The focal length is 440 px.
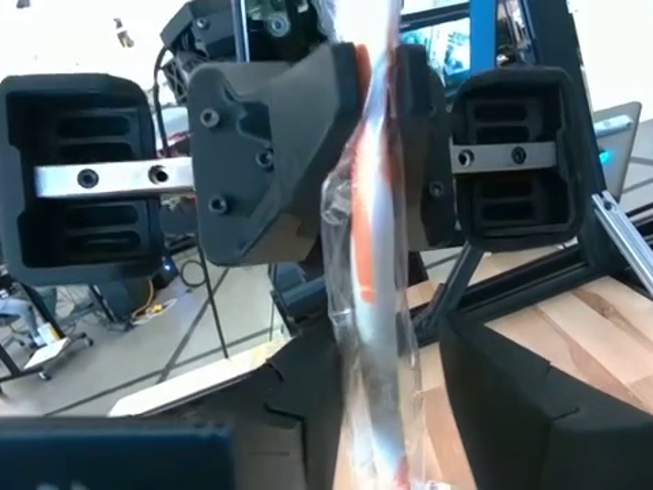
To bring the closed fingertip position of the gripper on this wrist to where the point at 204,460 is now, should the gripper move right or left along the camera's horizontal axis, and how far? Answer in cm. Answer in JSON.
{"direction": "left", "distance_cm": 2.7}

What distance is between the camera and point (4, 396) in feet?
11.833

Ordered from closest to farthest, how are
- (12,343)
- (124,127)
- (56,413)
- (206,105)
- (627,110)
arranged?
(206,105), (124,127), (627,110), (56,413), (12,343)

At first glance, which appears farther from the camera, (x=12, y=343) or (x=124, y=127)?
(x=12, y=343)

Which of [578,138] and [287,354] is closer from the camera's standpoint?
[287,354]

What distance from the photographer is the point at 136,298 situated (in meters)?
4.080

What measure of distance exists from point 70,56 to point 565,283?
468.2 cm

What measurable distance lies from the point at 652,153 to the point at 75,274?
12.826ft

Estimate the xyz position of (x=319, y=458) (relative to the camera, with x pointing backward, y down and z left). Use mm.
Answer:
(-72, 35, 1)

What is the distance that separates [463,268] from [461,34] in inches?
28.86

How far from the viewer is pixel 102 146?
146 mm

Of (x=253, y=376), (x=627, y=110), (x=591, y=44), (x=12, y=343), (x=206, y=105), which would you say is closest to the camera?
(x=253, y=376)

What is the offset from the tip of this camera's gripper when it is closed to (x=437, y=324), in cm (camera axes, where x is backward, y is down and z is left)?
(-43.5, 8.0, -12.2)

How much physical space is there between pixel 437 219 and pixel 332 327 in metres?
0.059

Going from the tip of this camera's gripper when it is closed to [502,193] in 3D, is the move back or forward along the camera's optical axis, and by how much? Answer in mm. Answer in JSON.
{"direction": "forward", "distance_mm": 53}

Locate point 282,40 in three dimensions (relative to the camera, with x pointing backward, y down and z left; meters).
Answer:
(-0.166, -0.077, 0.016)

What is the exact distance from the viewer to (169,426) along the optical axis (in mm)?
36

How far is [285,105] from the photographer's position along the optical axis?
8.8 cm

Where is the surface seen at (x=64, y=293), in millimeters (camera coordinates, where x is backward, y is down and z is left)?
(-4158, 443, 2392)

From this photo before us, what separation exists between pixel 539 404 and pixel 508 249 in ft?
0.337

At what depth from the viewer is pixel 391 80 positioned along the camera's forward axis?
69 mm

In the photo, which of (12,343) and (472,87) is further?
(12,343)

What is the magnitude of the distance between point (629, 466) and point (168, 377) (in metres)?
3.099

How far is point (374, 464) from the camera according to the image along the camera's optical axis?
0.088m

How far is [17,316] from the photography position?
12.492 feet

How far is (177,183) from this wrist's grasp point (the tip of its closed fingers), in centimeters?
8.1

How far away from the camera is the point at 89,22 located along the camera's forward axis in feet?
13.217
